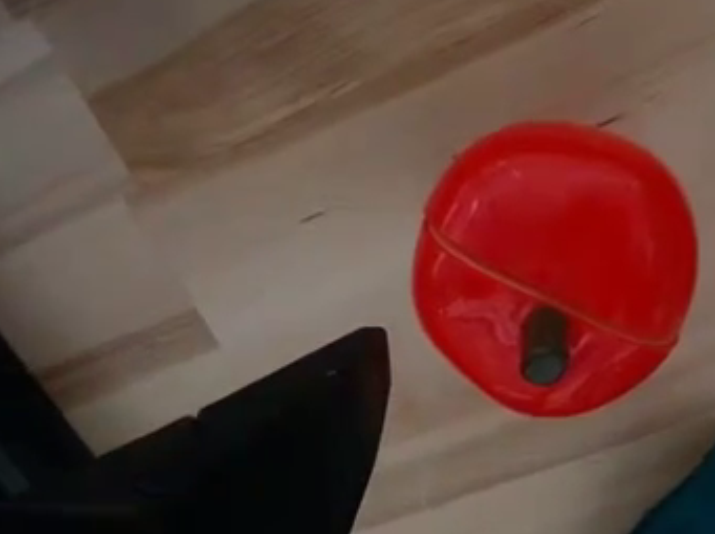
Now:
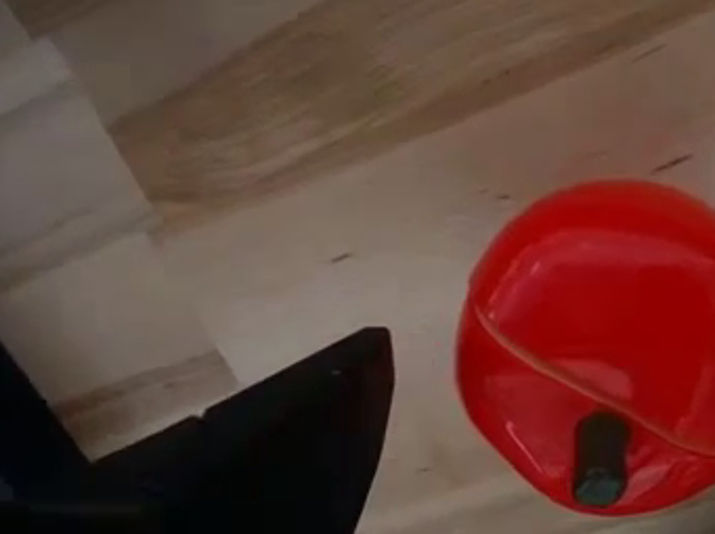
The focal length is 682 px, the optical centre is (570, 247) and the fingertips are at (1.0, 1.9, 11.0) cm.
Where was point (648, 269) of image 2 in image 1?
[581, 186]
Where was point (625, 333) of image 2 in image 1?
[562, 242]
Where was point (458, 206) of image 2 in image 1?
[417, 165]
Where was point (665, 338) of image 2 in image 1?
[597, 245]
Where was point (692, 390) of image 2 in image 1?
[623, 288]
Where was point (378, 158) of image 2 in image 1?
[344, 122]
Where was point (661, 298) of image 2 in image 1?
[592, 211]
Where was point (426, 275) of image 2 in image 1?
[393, 228]
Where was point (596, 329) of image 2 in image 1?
[537, 239]
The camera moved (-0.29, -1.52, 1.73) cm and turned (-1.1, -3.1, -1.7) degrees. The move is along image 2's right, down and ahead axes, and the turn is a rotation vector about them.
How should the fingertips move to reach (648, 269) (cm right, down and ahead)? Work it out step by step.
In image 1: (581, 186)
Lens distortion: small
Without the rotation = (581, 186) rotated by (1.1, 3.1, 1.7) degrees = (620, 174)
Disparity in y = 174 - 269 = -95 px
Pixels from centre = 174 - 247 = -73 px
Depth = (focal length * move down - pixels from centre * move ahead) / disparity = (682 * (-1.52) - (-73) * 1.73) / (-95) = (-1036.64 - (-126.29)) / (-95) = -910.35 / (-95) = 9.6 cm
Right of the camera = (x - centre x) * depth / focal length = (648 - 570) * 9.6 / 682 = 1.1 cm
Down from the camera = (y - centre y) * depth / focal length = (269 - 247) * 9.6 / 682 = 0.3 cm
From the fingertips = (right, down, depth) - fingertips = (1.1, 0.3, 9.6) - (1.0, 1.9, 11.0) = (0.1, -1.6, -1.4) cm
Between the fingers? no
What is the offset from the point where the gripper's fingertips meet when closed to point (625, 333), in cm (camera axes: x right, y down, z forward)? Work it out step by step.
In image 1: (562, 242)
Lens distortion: small
Without the rotation = (562, 242) rotated by (1.1, 3.1, 1.7) degrees = (599, 229)
Disparity in y = 229 - 333 = -104 px
Pixels from centre = 229 - 247 = -18 px
Depth = (focal length * move down - pixels from centre * move ahead) / disparity = (682 * (-1.52) - (-18) * 1.73) / (-104) = (-1036.64 - (-31.14)) / (-104) = -1005.5 / (-104) = 9.7 cm
Right of the camera = (x - centre x) * depth / focal length = (625 - 570) * 9.7 / 682 = 0.8 cm
Down from the camera = (y - centre y) * depth / focal length = (333 - 247) * 9.7 / 682 = 1.2 cm
From the fingertips = (right, down, depth) - fingertips = (0.8, 1.2, 9.7) - (1.0, 1.9, 11.0) = (-0.2, -0.7, -1.3) cm
Between the fingers? maybe
